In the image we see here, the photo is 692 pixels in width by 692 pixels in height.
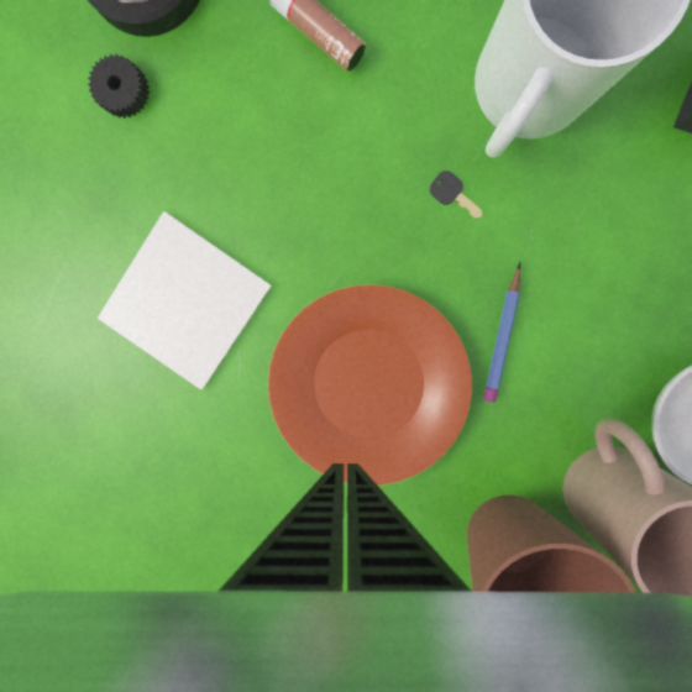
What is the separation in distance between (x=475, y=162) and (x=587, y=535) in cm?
29.3

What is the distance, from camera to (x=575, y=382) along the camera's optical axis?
1.153ft

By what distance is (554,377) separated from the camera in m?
0.352

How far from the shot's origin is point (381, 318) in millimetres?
346

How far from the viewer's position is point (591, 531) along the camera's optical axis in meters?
0.320

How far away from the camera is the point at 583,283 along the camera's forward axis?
34.4 centimetres

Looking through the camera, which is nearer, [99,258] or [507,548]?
[507,548]

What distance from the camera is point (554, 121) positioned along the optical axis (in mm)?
305

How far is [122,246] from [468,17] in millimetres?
300

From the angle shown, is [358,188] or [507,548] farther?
[358,188]

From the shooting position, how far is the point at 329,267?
1.160 ft

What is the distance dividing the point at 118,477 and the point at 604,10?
0.472 m

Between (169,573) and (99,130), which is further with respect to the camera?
(169,573)

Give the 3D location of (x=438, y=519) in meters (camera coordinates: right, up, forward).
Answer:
(0.072, -0.135, 0.368)

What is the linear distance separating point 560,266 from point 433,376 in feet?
0.400

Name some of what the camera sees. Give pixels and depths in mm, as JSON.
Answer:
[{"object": "key", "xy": [452, 192], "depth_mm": 340}, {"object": "gear", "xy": [111, 79], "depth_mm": 339}, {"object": "pencil", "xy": [503, 339], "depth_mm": 343}, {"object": "battery", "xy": [323, 30], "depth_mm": 318}, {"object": "plate", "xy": [370, 383], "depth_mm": 357}, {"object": "mug", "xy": [632, 507], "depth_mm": 278}]

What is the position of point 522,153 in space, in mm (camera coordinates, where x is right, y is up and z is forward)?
(126, 137, 338)

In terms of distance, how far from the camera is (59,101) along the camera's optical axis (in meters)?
0.353
